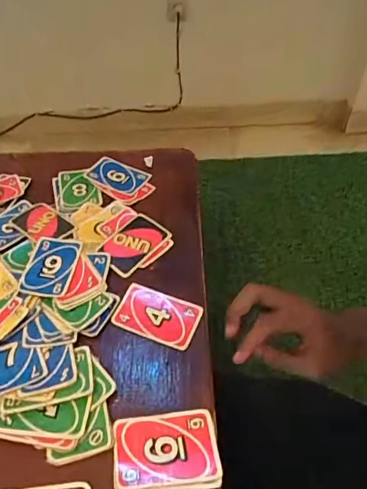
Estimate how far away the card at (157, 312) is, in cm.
43.6
